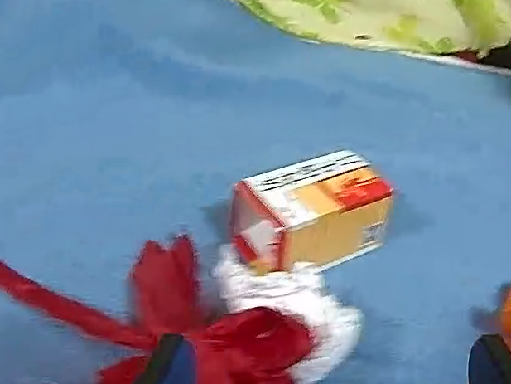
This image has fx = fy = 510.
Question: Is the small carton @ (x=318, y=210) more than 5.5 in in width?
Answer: no

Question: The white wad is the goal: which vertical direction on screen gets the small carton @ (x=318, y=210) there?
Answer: down

